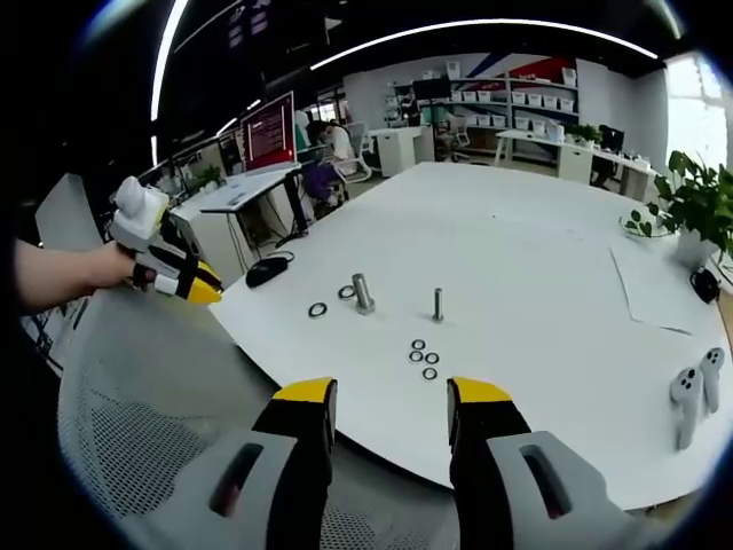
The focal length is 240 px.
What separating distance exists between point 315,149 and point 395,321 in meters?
2.020

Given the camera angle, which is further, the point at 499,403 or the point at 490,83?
the point at 490,83

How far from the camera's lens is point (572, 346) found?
0.251m

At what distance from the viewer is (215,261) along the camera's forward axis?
1.700m

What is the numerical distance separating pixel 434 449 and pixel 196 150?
6.162 m

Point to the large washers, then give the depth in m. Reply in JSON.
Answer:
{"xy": [318, 309], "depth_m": 0.404}

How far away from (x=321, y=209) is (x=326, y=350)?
7.358ft

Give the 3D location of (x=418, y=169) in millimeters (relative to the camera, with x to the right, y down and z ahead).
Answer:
(171, -497, 1069)

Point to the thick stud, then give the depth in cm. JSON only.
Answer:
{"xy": [364, 292], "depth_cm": 36.2}

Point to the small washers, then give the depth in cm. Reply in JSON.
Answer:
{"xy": [418, 356], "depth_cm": 30.0}

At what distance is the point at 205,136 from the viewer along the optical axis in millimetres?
3734

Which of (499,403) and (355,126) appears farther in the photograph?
(355,126)

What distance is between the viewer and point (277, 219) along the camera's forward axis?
226.5 centimetres

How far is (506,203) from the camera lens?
639 mm

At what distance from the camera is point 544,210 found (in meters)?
0.581

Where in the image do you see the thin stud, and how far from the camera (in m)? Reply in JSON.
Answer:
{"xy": [436, 304], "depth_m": 0.326}

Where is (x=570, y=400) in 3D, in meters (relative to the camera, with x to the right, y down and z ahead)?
(0.227, 0.154, 0.195)

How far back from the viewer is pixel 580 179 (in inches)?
74.48

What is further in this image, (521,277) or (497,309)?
(521,277)

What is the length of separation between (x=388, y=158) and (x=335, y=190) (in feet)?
4.882

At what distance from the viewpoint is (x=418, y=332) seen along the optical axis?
1.091ft
